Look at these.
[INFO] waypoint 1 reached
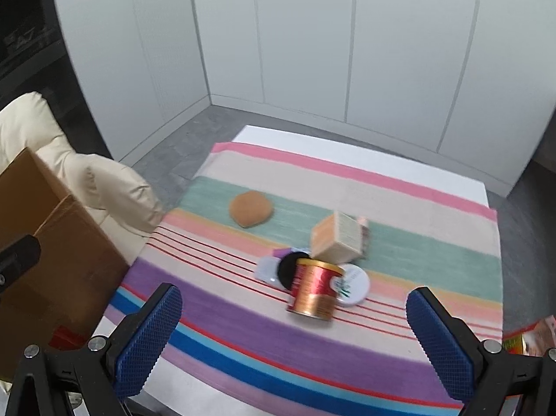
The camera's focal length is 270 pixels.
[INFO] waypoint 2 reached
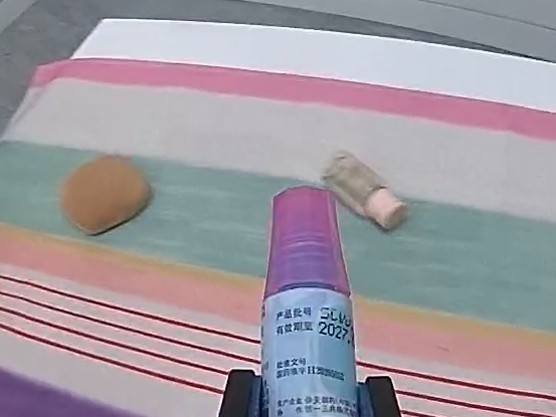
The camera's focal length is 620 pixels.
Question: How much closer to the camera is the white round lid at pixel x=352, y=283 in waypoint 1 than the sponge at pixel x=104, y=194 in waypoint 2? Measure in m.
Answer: 0.107 meters

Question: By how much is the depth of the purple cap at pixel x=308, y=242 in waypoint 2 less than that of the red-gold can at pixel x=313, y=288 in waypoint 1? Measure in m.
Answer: 0.151 meters

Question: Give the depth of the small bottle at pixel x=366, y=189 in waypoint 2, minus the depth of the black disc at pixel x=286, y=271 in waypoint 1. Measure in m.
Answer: 0.077 meters

